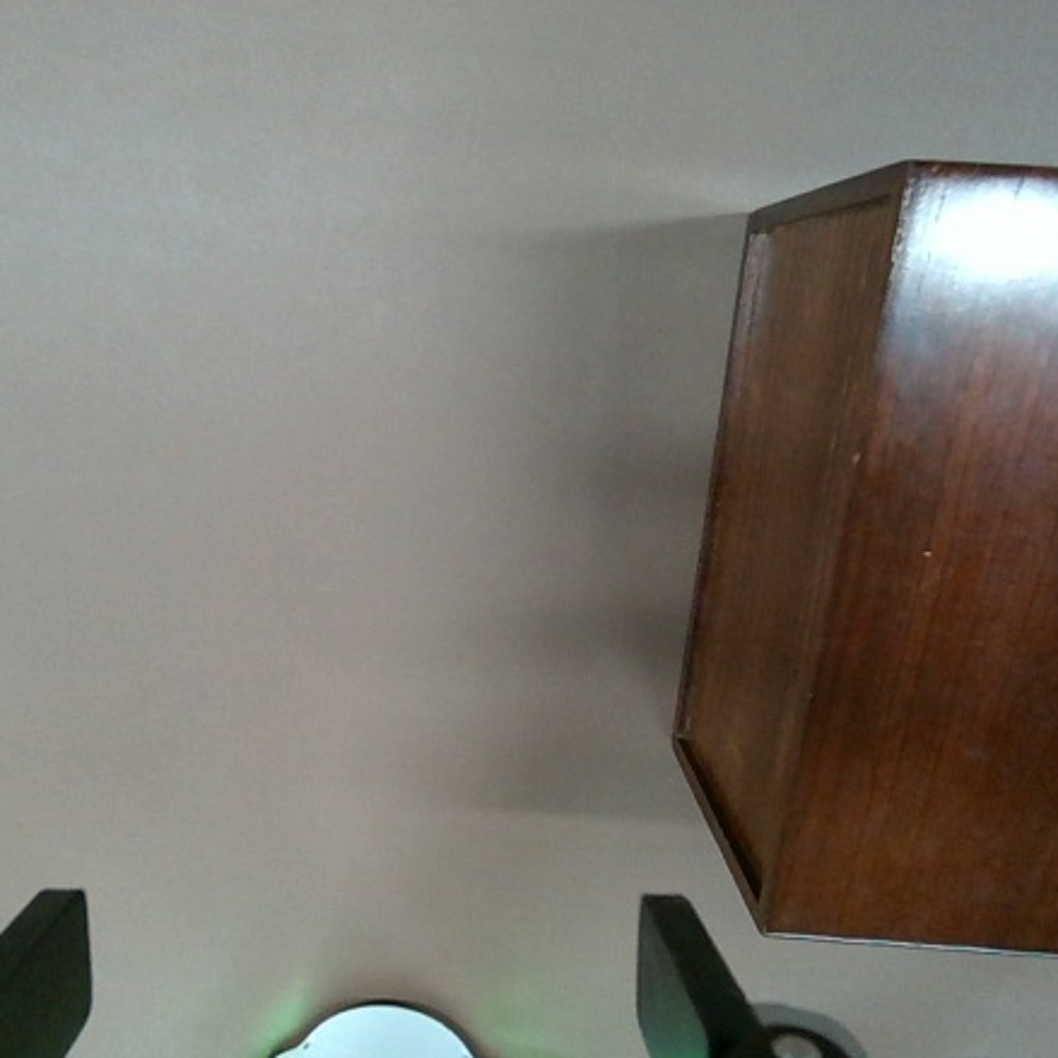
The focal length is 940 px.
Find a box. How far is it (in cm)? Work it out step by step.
Position in the image: (945, 555)
Opposite edges: (929, 162), (929, 943)
Apparent size = 943 − 162 = 781 px
Actual size ≈ 34.7 cm
Distance = focal length × actual size / apparent size = 940 × 34.7 / 781 = 41.8 cm
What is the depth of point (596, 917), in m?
0.692
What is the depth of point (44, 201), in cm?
56.8
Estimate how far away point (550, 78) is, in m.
0.535
